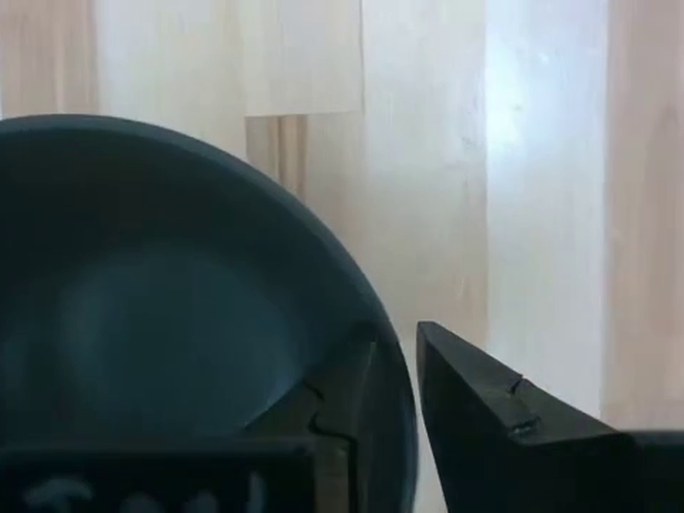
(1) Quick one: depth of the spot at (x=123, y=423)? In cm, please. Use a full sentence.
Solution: The z-distance from the camera to the spot at (x=123, y=423) is 15.9 cm.
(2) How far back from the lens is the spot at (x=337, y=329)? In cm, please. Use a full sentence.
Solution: The distance between the lens and the spot at (x=337, y=329) is 13.9 cm.
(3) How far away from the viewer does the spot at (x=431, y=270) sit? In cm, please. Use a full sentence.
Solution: The spot at (x=431, y=270) lies at roughly 17.4 cm from the camera.
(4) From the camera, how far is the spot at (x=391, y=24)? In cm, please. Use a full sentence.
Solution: In camera coordinates, the spot at (x=391, y=24) has a depth of 16.5 cm.
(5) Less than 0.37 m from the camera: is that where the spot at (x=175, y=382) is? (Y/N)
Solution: Y
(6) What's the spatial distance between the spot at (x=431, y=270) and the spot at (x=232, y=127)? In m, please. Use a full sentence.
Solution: From the spot at (x=431, y=270) to the spot at (x=232, y=127) it is 0.090 m.
